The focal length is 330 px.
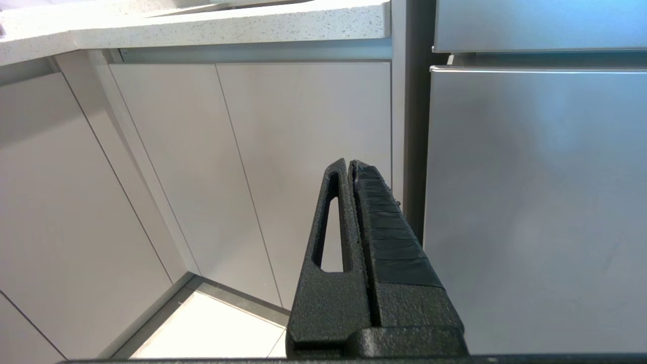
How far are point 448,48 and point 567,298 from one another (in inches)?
13.26

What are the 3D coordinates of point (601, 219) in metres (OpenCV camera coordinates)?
(0.293, 0.037, 0.334)

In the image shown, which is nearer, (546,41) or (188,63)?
(546,41)

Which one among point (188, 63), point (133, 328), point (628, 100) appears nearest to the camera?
point (628, 100)

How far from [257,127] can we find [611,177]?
0.492 meters

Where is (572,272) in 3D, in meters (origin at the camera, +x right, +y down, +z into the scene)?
(0.295, 0.104, 0.377)

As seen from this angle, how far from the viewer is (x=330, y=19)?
1.275 feet

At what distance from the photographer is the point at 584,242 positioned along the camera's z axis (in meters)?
0.353

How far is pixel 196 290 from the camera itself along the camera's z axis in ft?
3.595

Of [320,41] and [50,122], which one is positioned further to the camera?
[50,122]

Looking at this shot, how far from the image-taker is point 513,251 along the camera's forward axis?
15.64 inches

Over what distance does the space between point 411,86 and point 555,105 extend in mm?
187

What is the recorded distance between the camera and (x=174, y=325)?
100.4 centimetres

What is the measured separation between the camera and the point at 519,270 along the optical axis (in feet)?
1.332

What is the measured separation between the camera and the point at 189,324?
3.288 ft

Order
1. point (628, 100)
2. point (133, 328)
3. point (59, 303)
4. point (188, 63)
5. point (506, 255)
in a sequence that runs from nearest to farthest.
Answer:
point (628, 100), point (506, 255), point (188, 63), point (59, 303), point (133, 328)

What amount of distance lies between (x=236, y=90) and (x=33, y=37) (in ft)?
1.346

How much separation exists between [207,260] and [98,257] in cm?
27.0

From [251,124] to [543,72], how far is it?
0.438 meters

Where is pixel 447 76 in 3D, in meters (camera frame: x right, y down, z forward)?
(0.129, -0.113, 0.337)

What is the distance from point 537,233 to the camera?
0.372m

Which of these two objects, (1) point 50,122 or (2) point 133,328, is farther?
(2) point 133,328

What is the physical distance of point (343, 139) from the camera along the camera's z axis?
0.512 metres
